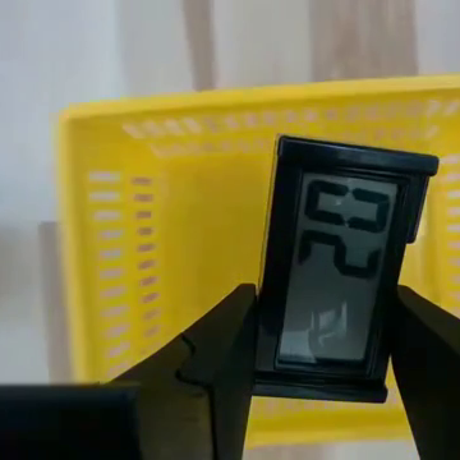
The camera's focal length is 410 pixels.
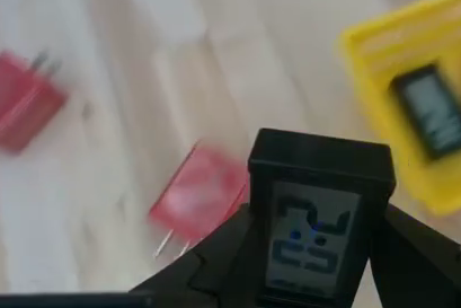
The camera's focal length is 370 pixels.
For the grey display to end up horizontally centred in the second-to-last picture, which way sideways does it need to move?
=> Left
